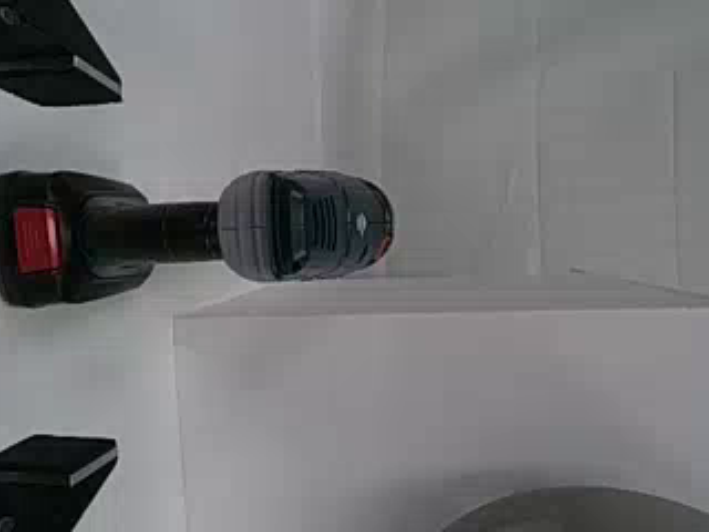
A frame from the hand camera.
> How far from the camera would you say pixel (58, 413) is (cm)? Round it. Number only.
25
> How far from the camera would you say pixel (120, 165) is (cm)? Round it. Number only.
31
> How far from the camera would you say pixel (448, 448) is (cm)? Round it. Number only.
34
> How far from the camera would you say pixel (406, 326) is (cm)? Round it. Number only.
34
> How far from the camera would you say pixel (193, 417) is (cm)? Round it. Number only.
36
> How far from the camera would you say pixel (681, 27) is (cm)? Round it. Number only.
84
